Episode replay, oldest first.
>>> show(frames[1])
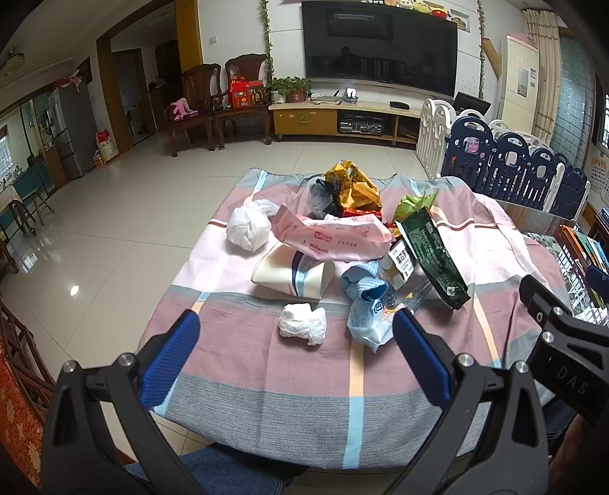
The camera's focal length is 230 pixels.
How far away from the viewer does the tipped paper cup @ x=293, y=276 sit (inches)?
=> ~10.8 in.
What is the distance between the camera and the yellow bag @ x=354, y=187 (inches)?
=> ~13.3 in.
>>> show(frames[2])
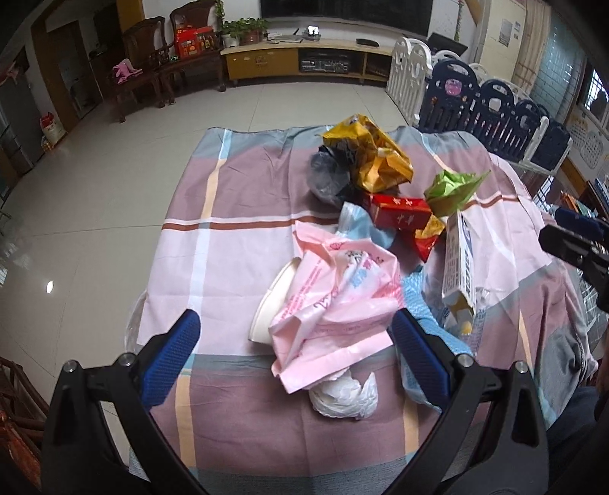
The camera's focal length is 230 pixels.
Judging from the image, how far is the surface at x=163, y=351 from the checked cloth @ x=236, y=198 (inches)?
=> ~9.7 in.
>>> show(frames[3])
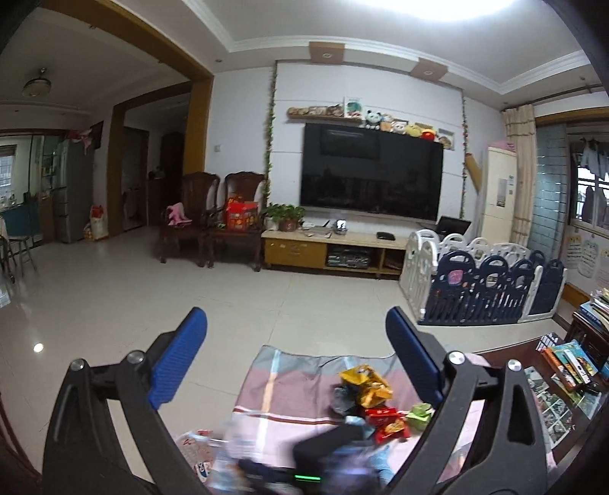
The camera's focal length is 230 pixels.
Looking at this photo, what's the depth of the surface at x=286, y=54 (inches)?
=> ~81.3 in.
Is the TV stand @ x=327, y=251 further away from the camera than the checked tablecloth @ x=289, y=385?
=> Yes.
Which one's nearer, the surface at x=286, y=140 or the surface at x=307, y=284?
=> The surface at x=307, y=284.
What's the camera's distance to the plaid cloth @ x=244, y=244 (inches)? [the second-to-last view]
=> ~10.2 in.
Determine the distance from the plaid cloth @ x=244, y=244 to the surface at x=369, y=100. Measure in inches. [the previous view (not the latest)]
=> ~71.3 in.
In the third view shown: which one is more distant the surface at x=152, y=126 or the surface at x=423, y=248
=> The surface at x=152, y=126.
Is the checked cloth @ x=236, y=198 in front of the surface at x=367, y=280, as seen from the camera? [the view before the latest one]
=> No.
